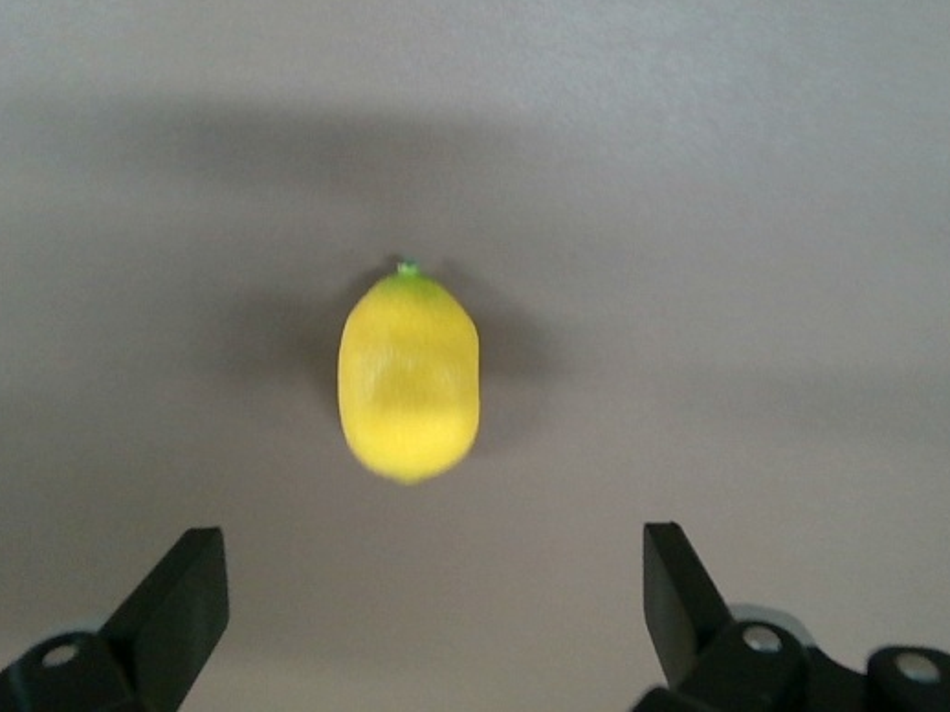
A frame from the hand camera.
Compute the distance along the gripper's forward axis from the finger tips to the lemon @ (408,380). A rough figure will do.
11 centimetres more.
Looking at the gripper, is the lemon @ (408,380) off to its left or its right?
The lemon @ (408,380)? left.
